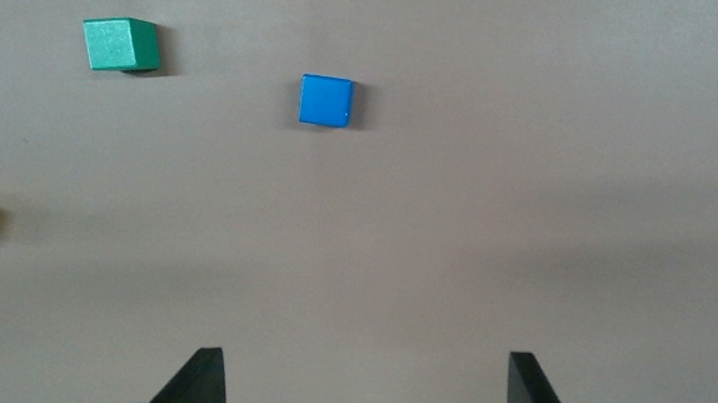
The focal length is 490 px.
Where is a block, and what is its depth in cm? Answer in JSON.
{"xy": [120, 44], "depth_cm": 49.0}
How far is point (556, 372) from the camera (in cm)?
60.9
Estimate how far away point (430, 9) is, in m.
0.527
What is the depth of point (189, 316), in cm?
59.9
